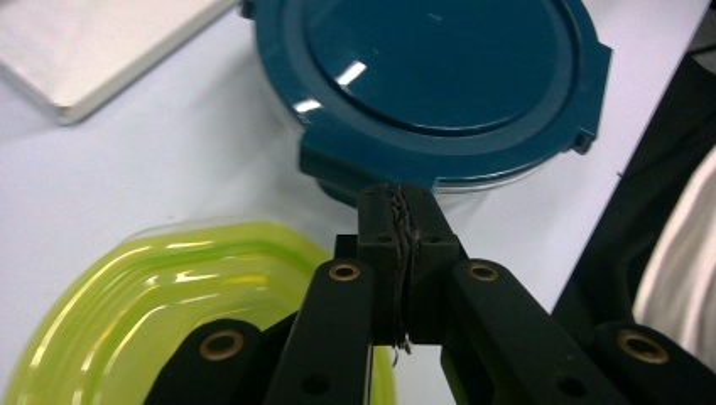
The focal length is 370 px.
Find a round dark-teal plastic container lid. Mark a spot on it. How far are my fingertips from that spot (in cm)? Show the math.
Where the fingertips would meet: pixel (391, 223), depth ≈ 11.2 cm
Round dark-teal plastic container lid: pixel (441, 91), depth ≈ 13.6 cm
Ahead = object depth - fingertip depth = 13.6 - 11.2 = 2.4 cm
Right of the fingertips ≈ 2.1 cm
Down from the fingertips ≈ -4.8 cm
Distance = sqrt(ahead^2 + right^2 + down^2) = sqrt(2.4^2 + 2.1^2 + (-4.8)^2) = 5.8 cm
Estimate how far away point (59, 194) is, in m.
0.177
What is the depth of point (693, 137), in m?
0.264
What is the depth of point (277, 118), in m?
0.204
